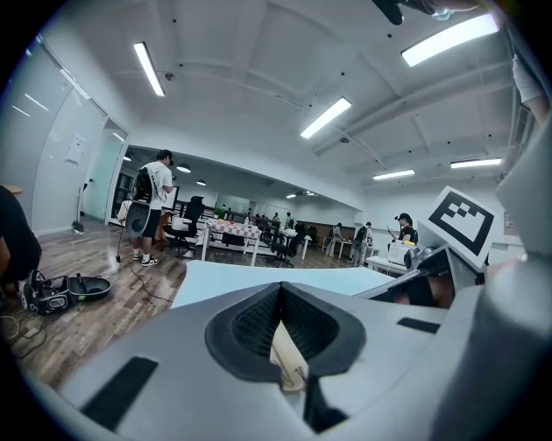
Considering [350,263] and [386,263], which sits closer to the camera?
[386,263]

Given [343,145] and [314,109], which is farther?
[343,145]

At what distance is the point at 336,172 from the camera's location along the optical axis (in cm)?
404.3

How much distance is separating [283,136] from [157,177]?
3243 millimetres

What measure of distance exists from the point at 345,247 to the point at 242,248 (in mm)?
4243

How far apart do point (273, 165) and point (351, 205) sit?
3102 mm

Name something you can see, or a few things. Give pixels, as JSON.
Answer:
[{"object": "beige case", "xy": [286, 354]}]

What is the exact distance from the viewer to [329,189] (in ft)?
13.03

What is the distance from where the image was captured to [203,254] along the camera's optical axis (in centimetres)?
196.5

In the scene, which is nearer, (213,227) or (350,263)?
(213,227)

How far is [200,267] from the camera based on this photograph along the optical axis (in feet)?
1.47

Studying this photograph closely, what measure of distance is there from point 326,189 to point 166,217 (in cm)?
422.2

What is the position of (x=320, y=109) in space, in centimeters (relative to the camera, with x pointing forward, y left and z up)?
(223.7, -93.9, 236.0)

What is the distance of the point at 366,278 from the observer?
0.66 m

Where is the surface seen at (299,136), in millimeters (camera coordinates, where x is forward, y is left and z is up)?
(3297, -647, 2341)

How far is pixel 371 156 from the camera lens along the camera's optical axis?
3.01m

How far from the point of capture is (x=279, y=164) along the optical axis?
11.095ft

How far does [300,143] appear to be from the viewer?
3529 mm
